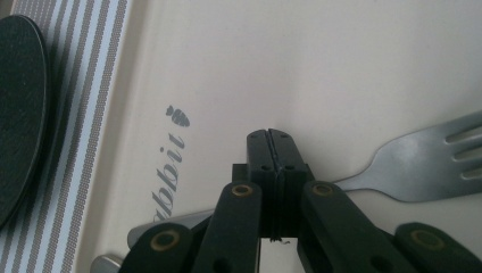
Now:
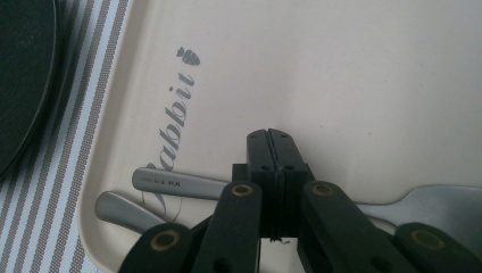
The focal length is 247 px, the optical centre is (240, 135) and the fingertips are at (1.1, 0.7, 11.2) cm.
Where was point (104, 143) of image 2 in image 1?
[97, 204]
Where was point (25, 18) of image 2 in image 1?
[16, 62]
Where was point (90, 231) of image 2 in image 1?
out of view
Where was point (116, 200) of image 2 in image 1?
[110, 265]
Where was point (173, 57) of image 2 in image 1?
[162, 116]
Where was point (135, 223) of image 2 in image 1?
out of view
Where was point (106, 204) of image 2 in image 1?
[101, 268]
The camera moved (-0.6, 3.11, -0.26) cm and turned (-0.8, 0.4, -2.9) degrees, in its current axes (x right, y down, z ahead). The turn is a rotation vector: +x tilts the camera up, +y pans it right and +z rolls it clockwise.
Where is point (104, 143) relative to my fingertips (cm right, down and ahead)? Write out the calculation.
Match in image 1: (97, 204)
Lens distortion: small
Without the rotation = (97, 204) rotated by (0.8, -0.4, 2.9) degrees = (92, 193)
Shift in y = 193 - 143 = 50 px
Pixels from centre = 193 - 135 = 58 px
Depth = (focal length * move down - pixels from centre * move ahead) / shift = (247 * 3.11 - 58 * (-0.26)) / 50 = (768.17 - (-15.08)) / 50 = 783.25 / 50 = 15.7 cm
Right of the camera = (x - centre x) * depth / focal length = (104 - 240) * 15.7 / 247 = -8.6 cm
Down from the camera = (y - centre y) * depth / focal length = (143 - 135) * 15.7 / 247 = 0.5 cm
Offset = (right, down, depth) - fingertips = (-8.6, 0.5, 15.7) - (1.1, 0.7, 11.2) = (-9.7, -0.2, 4.5) cm
Is that point where the fingertips would close? no
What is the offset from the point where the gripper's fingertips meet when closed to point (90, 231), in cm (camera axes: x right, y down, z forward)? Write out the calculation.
Match in image 1: out of view, so can't triangulate
Depth by eye ≈ 14.3 cm
Right of the camera = (x - centre x) * depth / focal length = (90 - 240) * 14.3 / 247 = -8.7 cm
Down from the camera = (y - centre y) * depth / focal length = (231 - 135) * 14.3 / 247 = 5.6 cm
Offset = (right, down, depth) - fingertips = (-8.7, 5.6, 14.3) - (1.1, 0.7, 11.2) = (-9.8, 4.9, 3.1) cm
Is that point where the fingertips would close? no
